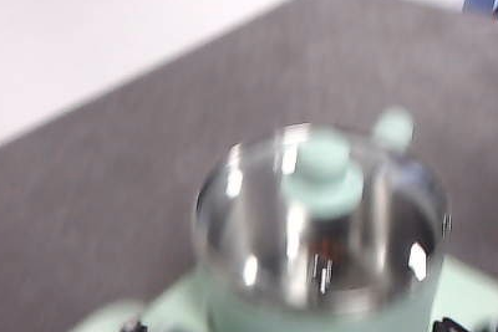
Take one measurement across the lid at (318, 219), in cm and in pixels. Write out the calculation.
True span ≈ 15.9 cm
Opposite edges: (195, 235), (444, 204)
Span in pixels = √((444 − 195)² + (235 − 204)²) = 251 px
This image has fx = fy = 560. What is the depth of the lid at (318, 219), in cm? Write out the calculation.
Depth = focal length × true span / span in pixels = 560 × 15.9 / 251 = 35.5 cm
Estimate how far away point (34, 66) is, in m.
0.681
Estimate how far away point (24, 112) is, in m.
0.693
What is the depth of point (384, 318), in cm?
31.0
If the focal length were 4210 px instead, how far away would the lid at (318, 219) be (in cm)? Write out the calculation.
Depth = focal length × true span / span in pixels = 4210 × 15.9 / 251 = 266.7 cm
